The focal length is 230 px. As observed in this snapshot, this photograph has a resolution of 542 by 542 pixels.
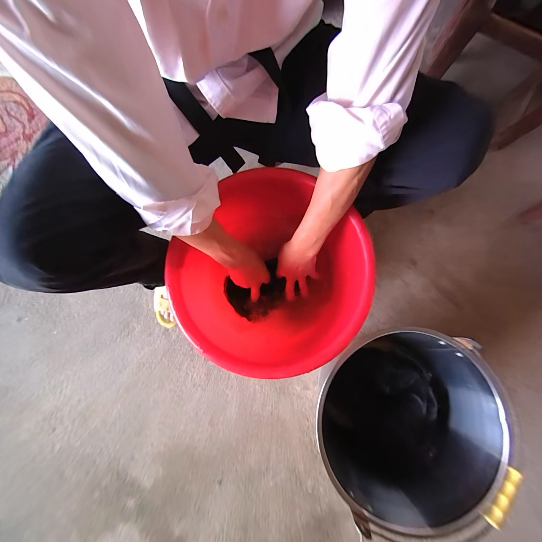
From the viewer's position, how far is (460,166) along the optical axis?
0.29 m

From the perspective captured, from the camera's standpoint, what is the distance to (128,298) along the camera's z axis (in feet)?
2.42

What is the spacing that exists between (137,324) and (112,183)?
0.56 meters

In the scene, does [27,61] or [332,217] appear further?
[332,217]

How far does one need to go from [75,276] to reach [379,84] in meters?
0.41

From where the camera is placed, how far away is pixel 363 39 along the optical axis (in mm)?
217

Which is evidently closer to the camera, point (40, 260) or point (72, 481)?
point (40, 260)

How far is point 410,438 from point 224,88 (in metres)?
0.72

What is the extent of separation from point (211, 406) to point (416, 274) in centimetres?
74.0

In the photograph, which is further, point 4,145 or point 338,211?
point 4,145

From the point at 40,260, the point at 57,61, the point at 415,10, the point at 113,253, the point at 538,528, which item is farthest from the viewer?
the point at 538,528

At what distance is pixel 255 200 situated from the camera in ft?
1.60

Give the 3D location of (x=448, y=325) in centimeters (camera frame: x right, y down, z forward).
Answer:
(53.8, 16.6, 70.7)

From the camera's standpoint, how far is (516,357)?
27.44 inches

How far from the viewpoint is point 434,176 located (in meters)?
0.31

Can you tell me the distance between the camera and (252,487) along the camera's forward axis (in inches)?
25.39

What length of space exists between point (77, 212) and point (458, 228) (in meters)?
0.96

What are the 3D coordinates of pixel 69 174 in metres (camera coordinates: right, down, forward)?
(-0.253, -0.121, 0.293)

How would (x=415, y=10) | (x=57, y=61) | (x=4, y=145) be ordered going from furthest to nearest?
(x=4, y=145), (x=415, y=10), (x=57, y=61)

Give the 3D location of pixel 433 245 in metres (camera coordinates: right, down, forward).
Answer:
(0.514, -0.081, 0.741)

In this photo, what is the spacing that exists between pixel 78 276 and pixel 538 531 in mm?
1206

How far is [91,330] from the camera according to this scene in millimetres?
729

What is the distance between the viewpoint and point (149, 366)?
2.313ft
